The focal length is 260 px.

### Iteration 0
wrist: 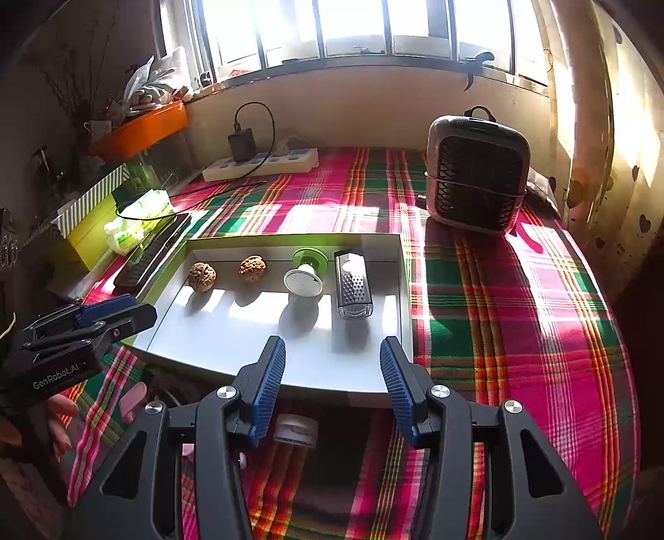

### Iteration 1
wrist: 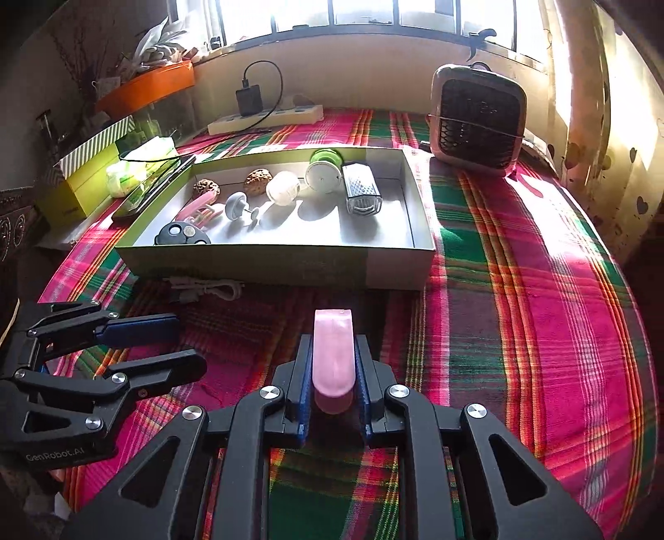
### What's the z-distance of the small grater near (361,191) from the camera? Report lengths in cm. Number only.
19

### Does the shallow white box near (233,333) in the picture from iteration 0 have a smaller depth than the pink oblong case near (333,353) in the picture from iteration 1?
No

